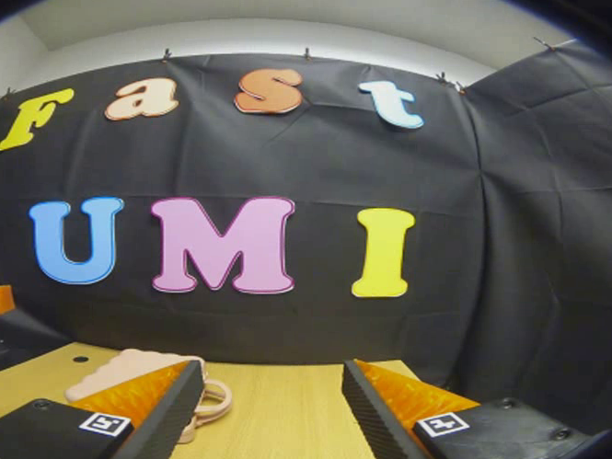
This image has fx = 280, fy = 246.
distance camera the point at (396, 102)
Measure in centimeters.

74.6 cm from the camera.

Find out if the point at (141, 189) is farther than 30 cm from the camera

yes

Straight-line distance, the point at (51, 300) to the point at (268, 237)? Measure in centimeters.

About 74.0 cm.

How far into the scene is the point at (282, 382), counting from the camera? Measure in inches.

It's 24.5 in away.

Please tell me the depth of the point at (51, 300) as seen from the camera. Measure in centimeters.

Somewhere near 56.1 cm.

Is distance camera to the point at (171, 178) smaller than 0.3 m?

no

